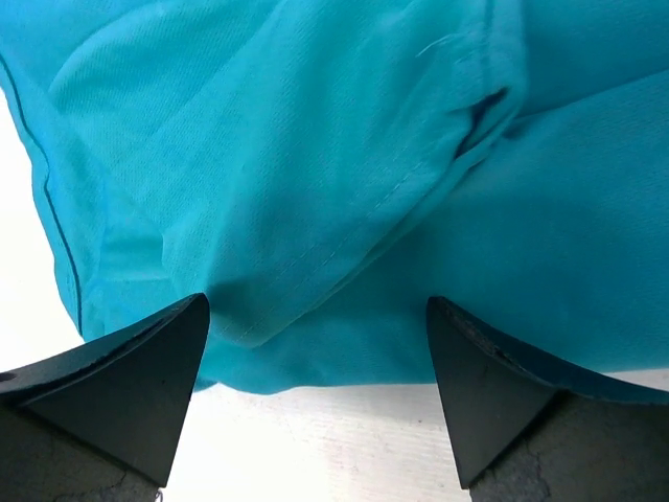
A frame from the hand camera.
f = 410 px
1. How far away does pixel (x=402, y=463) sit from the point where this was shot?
Approx. 18.4 centimetres
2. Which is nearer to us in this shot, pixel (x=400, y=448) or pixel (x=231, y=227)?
Pixel (x=231, y=227)
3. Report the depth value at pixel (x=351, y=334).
Approx. 15.8 centimetres
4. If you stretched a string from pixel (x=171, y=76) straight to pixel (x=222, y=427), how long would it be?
Approx. 17.2 centimetres
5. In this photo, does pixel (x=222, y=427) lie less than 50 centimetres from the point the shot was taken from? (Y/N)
Y
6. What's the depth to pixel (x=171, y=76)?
Approx. 14.5 centimetres
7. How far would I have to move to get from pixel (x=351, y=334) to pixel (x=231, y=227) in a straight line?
Approx. 6.0 centimetres
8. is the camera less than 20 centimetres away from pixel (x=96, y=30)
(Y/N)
Y
